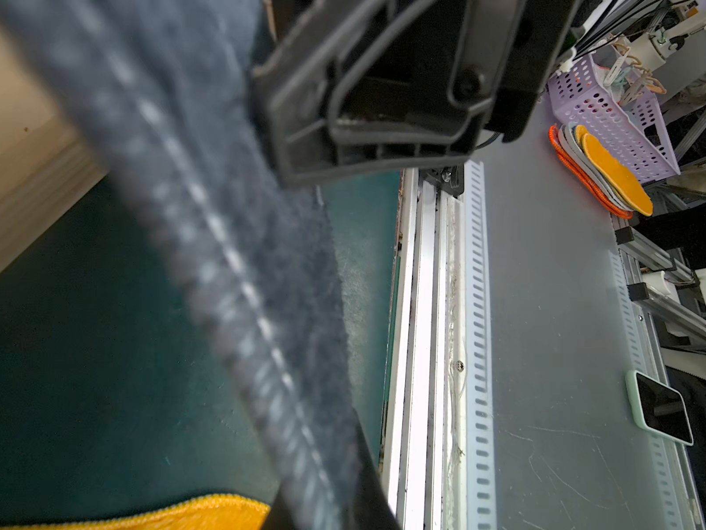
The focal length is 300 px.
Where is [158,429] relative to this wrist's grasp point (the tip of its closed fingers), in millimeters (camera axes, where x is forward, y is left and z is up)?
(88, 119, -51)

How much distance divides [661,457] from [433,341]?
1.443ft

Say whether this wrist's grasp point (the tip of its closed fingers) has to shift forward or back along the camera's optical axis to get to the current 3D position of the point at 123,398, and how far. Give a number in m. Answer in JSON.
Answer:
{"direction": "forward", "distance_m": 0.083}

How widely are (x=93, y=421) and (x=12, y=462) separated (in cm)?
3.6

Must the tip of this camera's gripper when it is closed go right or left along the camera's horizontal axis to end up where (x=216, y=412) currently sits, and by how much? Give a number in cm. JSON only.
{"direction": "left", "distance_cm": 8.9}

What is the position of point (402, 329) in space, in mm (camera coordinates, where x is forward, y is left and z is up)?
(303, -48, -60)

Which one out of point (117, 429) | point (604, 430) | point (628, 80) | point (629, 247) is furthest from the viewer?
point (628, 80)

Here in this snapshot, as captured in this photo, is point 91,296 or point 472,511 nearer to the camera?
point 91,296

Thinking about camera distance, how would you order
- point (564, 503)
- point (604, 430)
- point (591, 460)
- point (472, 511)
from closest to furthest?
point (472, 511) → point (564, 503) → point (591, 460) → point (604, 430)

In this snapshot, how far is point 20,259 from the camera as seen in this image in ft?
0.56

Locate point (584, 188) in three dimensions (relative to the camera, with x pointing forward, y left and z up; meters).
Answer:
(0.603, -0.446, 0.139)

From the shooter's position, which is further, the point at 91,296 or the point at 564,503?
the point at 564,503

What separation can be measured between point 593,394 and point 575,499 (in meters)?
0.13

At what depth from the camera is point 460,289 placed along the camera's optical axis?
0.36 m

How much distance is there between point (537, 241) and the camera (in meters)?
0.47

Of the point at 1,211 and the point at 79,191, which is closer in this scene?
the point at 1,211

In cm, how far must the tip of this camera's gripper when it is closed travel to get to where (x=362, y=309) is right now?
19.1

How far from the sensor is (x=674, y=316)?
61.2cm

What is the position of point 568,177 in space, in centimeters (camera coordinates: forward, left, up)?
(58.2, -40.3, 15.5)

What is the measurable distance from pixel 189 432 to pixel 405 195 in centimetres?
29.8

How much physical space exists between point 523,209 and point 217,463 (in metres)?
0.49

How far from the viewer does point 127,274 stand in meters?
0.20

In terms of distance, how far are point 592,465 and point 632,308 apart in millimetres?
311

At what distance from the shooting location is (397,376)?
28.6 cm

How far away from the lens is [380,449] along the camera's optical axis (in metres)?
0.26

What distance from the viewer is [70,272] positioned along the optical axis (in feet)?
0.59

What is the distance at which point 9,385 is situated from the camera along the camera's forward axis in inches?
6.11
